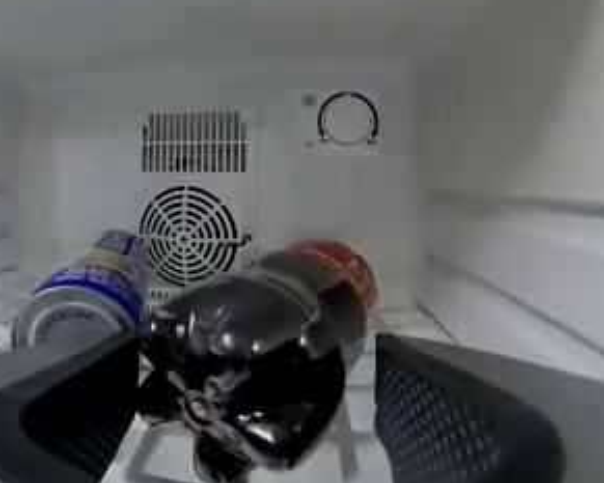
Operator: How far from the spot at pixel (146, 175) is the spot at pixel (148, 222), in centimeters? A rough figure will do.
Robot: 4 cm
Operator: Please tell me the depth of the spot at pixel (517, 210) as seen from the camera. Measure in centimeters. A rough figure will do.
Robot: 12 cm
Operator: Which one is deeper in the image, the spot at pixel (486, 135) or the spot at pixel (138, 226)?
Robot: The spot at pixel (138, 226)
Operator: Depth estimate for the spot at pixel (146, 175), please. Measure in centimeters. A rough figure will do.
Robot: 23 cm
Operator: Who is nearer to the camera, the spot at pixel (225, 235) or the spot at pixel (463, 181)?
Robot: The spot at pixel (463, 181)
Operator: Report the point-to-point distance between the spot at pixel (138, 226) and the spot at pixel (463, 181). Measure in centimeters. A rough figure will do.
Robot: 24 cm
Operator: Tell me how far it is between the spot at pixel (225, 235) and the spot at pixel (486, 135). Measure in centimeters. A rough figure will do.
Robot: 18 cm
